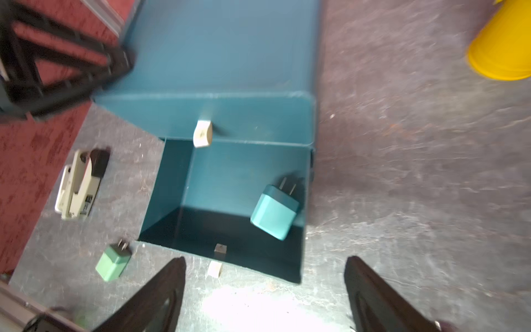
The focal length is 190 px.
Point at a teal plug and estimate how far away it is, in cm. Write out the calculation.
Pixel: (275, 212)
Edges: (260, 198), (296, 215)
Span in pixels = √((296 - 260)² + (215 - 198)²) = 40 px
Real span ≈ 4.5 cm
Depth = focal length × real span / span in pixels = 190 × 4.5 / 40 = 21.4 cm
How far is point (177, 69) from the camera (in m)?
0.14
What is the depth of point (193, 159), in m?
0.29
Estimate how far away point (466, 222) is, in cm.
24.5
